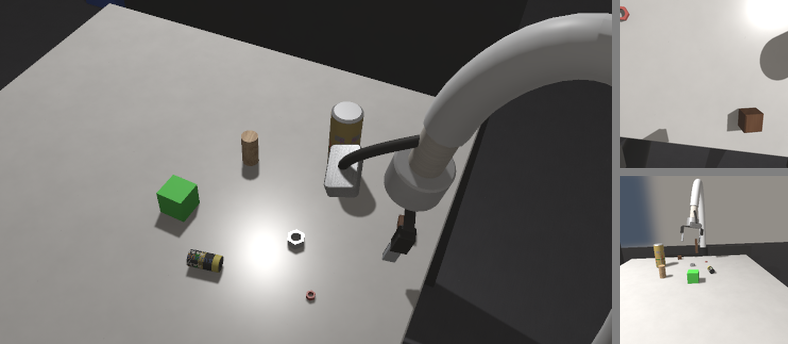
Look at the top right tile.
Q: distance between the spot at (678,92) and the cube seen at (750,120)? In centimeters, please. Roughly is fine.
roughly 10 cm

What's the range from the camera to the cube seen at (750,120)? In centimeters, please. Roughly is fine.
Estimated at 21 cm.

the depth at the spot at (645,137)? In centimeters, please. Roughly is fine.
Roughly 22 cm.

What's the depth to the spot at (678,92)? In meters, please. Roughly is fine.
0.22 m or so.

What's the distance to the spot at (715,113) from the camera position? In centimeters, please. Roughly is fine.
I'd estimate 23 cm.

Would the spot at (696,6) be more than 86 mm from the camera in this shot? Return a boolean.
true

